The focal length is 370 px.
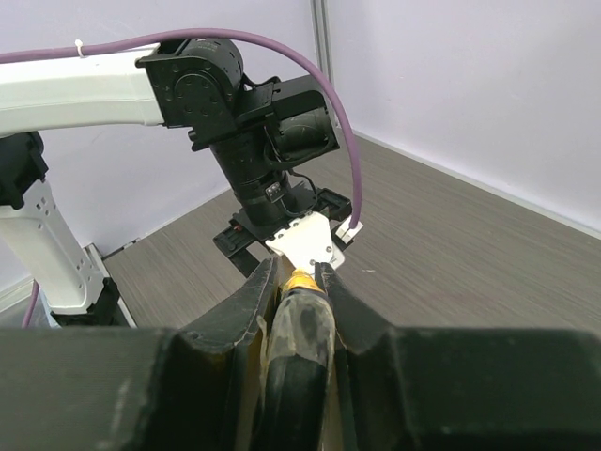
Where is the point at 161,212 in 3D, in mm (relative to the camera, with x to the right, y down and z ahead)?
(-343, -30, 900)

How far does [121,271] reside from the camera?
75.6cm

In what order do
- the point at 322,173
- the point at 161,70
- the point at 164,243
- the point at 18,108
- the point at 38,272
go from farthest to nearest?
the point at 322,173
the point at 164,243
the point at 38,272
the point at 18,108
the point at 161,70

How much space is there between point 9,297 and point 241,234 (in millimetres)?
631

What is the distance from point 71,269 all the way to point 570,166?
80.2 centimetres

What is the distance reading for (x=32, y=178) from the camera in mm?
379

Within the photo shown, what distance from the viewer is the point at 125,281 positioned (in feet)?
2.410

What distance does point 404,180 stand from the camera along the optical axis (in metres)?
0.826

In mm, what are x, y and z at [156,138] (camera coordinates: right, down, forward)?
(-320, -190, 804)

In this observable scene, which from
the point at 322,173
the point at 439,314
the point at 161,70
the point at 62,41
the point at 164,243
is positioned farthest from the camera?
the point at 322,173

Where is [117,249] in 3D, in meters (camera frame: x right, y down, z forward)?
(-0.426, 0.056, 0.847)

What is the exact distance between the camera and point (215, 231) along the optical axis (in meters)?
0.803

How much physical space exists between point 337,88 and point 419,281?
61.5 cm

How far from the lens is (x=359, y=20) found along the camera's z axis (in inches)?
32.81

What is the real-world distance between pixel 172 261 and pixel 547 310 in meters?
0.673

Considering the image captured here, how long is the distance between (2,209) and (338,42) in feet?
2.660

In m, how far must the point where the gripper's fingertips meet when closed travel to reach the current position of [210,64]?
0.198

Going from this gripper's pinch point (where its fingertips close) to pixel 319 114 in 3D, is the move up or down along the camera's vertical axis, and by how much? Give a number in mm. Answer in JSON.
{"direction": "up", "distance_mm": 112}

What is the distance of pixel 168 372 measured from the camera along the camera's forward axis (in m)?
0.035

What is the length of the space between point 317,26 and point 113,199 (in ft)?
2.099

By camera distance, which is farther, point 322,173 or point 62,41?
point 322,173

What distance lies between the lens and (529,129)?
2.183 ft

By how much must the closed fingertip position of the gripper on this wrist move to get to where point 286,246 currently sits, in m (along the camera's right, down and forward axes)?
(-0.011, 0.002, 0.198)

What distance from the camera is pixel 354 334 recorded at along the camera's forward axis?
0.074m

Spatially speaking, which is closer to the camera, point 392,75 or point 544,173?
point 544,173

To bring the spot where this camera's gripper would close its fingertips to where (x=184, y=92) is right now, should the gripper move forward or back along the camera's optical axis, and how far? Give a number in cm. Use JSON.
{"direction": "forward", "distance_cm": 13.0}

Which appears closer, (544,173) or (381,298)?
(381,298)
